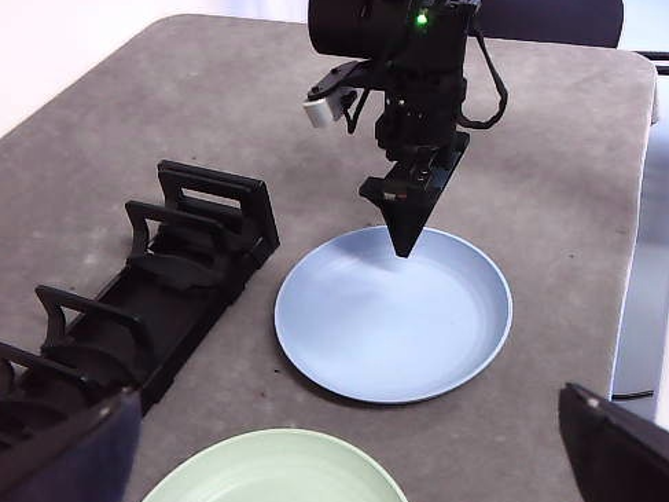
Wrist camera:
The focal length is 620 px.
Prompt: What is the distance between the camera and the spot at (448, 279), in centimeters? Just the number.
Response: 56.7

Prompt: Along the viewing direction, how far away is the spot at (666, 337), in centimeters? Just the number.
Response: 49.7

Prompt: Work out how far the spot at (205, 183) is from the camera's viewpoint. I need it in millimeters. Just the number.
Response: 596

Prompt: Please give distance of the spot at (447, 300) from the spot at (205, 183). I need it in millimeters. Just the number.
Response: 251

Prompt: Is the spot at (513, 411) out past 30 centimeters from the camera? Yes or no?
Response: yes

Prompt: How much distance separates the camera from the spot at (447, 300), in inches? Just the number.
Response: 21.6

